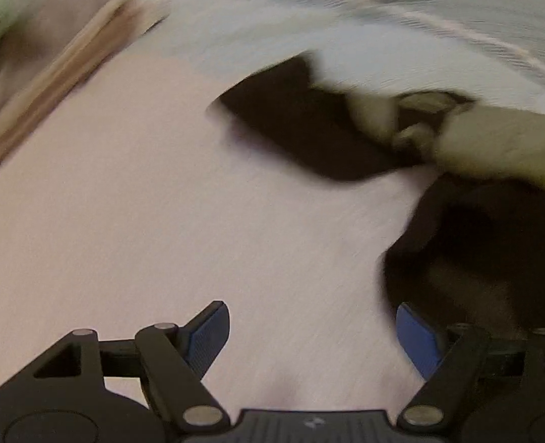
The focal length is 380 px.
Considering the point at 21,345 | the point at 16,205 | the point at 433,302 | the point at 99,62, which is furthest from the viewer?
the point at 99,62

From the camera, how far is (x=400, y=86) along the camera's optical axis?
369 mm

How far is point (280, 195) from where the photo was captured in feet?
1.06

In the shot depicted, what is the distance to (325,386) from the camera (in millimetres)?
241

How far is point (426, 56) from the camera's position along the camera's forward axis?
0.39m

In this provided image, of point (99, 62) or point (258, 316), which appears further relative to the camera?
point (99, 62)

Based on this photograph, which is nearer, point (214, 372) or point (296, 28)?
point (214, 372)

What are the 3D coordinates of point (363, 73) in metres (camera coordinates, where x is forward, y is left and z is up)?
(0.387, -0.097, 0.166)

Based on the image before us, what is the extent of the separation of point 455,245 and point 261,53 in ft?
1.07

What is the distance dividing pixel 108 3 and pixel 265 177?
0.39 m

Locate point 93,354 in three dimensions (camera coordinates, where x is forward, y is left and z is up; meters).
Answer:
(0.085, 0.047, -0.033)

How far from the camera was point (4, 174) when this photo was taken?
42.2cm

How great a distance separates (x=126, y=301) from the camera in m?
0.30

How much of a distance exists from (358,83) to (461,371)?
361mm

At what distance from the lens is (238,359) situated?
262mm

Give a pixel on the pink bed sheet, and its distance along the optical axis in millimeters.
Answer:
[147,226], 334 millimeters

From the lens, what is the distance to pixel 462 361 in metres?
0.08

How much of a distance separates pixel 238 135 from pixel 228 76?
0.10 meters
